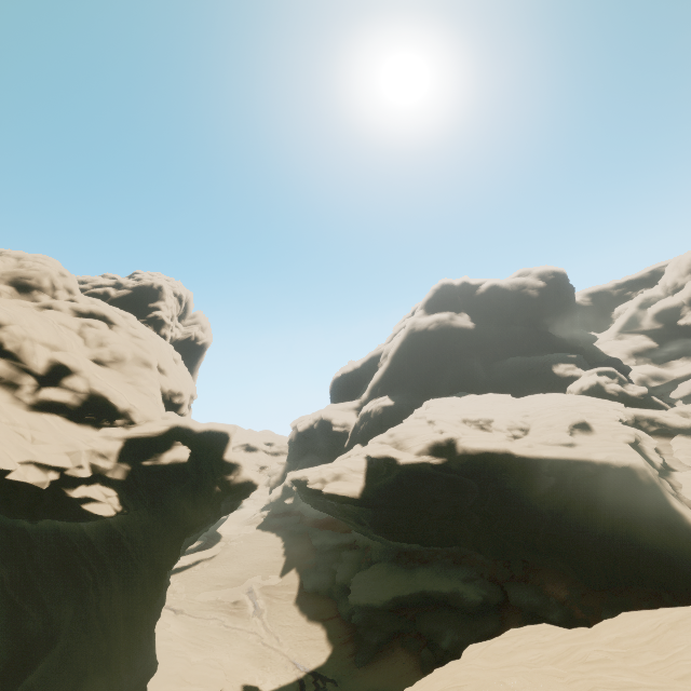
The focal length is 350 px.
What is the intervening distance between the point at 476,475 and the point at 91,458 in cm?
2911

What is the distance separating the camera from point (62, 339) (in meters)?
27.9

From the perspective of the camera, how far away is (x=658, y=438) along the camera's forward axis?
3638cm

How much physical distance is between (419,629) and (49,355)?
38379 mm

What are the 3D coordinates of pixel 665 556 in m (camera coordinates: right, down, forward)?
(20.46, 13.49, 22.08)

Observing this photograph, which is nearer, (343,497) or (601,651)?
(601,651)

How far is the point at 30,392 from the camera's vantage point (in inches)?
926

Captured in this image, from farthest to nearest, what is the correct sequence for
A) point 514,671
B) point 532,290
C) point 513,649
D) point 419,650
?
point 532,290 > point 419,650 > point 513,649 > point 514,671

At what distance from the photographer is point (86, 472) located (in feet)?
65.8

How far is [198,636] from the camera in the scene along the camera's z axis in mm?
37062

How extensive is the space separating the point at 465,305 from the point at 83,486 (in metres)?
74.7

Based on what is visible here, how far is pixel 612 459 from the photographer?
26578mm

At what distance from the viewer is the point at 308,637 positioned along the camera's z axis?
3659 cm

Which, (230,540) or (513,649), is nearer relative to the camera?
(513,649)

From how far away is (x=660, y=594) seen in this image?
22.8 metres

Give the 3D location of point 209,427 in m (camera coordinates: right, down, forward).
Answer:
(-10.15, 6.10, 25.88)

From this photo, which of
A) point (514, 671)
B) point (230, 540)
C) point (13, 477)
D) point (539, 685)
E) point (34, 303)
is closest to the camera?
point (539, 685)

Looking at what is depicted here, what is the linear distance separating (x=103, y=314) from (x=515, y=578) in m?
45.8

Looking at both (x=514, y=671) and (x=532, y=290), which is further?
(x=532, y=290)

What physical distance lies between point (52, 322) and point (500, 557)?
4394 cm

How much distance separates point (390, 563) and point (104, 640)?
2896 cm

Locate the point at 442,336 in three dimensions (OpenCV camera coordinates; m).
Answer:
(19.12, -1.82, 68.38)

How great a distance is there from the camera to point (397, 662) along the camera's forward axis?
99.1ft
